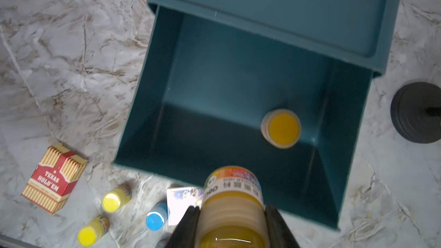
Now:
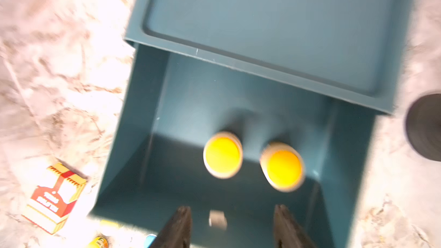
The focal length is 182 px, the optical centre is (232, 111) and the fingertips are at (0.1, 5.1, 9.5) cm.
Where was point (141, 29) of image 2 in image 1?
out of view
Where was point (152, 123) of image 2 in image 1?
[163, 93]
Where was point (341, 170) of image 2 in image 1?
[337, 133]
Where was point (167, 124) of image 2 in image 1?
[177, 94]
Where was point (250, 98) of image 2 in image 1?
[254, 71]
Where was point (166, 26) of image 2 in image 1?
out of view
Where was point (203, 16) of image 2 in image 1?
out of view
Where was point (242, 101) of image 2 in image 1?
[247, 73]
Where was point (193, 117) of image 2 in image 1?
[202, 88]
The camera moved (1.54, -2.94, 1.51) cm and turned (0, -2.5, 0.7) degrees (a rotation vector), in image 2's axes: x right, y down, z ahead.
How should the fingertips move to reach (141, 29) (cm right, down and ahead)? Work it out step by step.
Match in image 1: out of view, so can't triangulate
Depth: about 12.2 cm
Right of the camera: about -6.1 cm
Down from the camera: about -5.2 cm
Offset = (right, down, depth) - fingertips = (-6.1, -5.2, 12.2) - (0.1, 5.1, 9.5) = (-6.2, -10.3, 2.7) cm
Between the fingers? no
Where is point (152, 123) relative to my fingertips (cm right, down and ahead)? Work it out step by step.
Match in image 1: (163, 93)
Lens distortion: small, but non-square pixels can throw off triangulation
Depth: about 18.5 cm
Right of the camera = (x - centre x) * depth / focal length = (152 - 232) * 18.5 / 182 = -8.1 cm
Down from the camera = (y - centre y) * depth / focal length = (123 - 111) * 18.5 / 182 = 1.2 cm
Offset = (right, down, depth) - fingertips = (-8.1, 1.2, 18.5) - (0.1, 5.1, 9.5) = (-8.2, -3.9, 9.0) cm
Between the fingers? no
